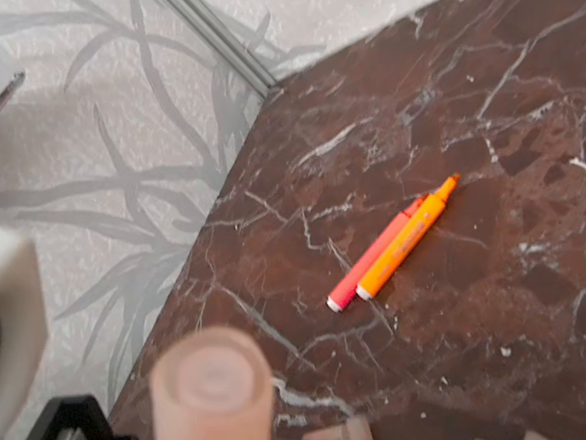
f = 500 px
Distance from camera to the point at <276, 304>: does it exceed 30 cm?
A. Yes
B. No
A
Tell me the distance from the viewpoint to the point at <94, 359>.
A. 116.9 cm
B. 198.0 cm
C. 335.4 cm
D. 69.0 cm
D
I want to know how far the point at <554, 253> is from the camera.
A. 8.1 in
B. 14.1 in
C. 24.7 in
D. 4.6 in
B
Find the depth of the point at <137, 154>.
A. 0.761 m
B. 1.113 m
A
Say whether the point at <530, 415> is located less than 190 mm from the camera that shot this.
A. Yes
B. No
B
